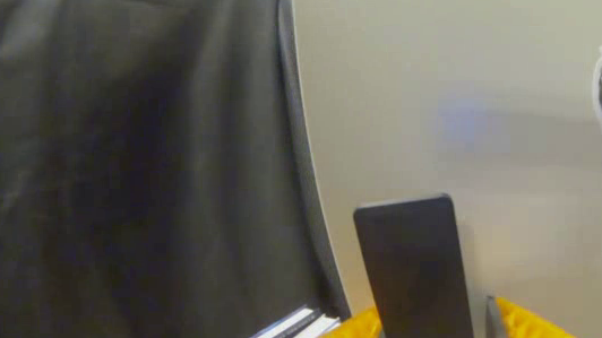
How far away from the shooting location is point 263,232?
2.914 ft

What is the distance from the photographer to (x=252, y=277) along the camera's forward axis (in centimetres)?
85.4

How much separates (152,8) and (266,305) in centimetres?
82.5

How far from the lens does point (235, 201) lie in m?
0.861

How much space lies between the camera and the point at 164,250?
2.447 feet

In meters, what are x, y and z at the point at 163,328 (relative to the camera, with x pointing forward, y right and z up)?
(0.714, -0.342, -0.384)

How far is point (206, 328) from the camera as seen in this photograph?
771 mm

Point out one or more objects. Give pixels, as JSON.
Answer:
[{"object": "shoe cabinet door", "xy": [551, 19]}]

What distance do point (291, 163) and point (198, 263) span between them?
1.212 ft

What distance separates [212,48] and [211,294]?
643 millimetres

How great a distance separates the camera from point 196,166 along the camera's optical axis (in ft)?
2.671

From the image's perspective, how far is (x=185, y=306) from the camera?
0.752m

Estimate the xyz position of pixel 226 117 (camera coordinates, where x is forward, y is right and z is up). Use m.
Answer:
(0.875, -0.184, 0.136)

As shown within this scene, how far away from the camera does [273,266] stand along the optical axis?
88.8cm

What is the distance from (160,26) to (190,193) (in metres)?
0.426
